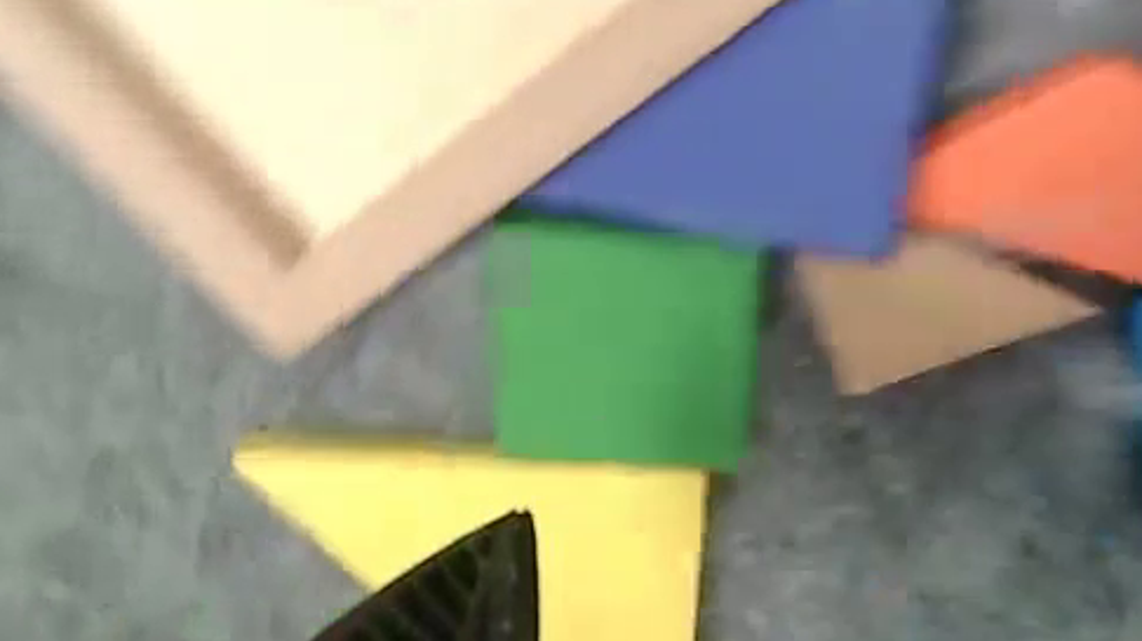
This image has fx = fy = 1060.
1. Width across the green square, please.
Roughly 37 millimeters
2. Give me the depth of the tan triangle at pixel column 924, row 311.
Roughly 147 millimeters
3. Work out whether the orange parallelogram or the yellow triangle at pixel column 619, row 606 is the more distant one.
The yellow triangle
